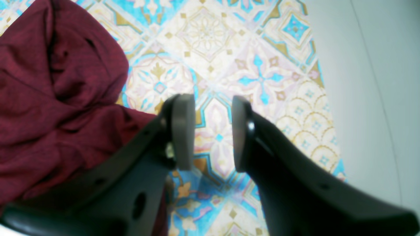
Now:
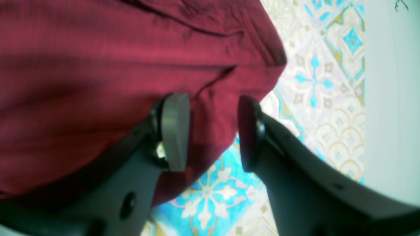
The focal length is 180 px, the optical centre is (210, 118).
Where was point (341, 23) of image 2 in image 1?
[278, 16]
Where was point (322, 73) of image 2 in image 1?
[268, 69]
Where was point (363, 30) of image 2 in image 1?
[306, 14]
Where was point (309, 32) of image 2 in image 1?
[245, 35]
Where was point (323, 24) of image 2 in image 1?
[258, 24]
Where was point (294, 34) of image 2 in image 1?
[230, 43]
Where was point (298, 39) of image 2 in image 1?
[234, 45]
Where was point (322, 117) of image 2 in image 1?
[277, 111]
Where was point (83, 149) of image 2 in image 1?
hidden
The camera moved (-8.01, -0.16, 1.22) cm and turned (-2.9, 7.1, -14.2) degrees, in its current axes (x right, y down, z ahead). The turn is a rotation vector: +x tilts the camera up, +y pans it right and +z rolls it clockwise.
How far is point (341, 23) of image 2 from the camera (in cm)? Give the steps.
In image 1: (278, 16)
Lens distortion: small
Corrected for the turn = (278, 16) rotated by (2.9, -7.1, 14.2) degrees = (278, 26)
Parallax in x = 278 - 341 = -63 px
Pixels from centre = 278 - 210 = 68 px
Depth = (focal length · move right - pixels from centre · move ahead) / parallax = (180 · (-8.01) - 68 · 1.22) / (-63) = (-1441.8 - 82.96) / (-63) = -1524.76 / (-63) = 24.2 cm
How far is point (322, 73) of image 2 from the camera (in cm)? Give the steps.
In image 1: (268, 69)
Lens distortion: small
Corrected for the turn = (268, 69) rotated by (2.9, -7.1, 14.2) degrees = (256, 74)
Parallax in x = 256 - 322 = -66 px
Pixels from centre = 256 - 210 = 46 px
Depth = (focal length · move right - pixels from centre · move ahead) / parallax = (180 · (-8.01) - 46 · 1.22) / (-66) = (-1441.8 - 56.12) / (-66) = -1497.92 / (-66) = 22.7 cm
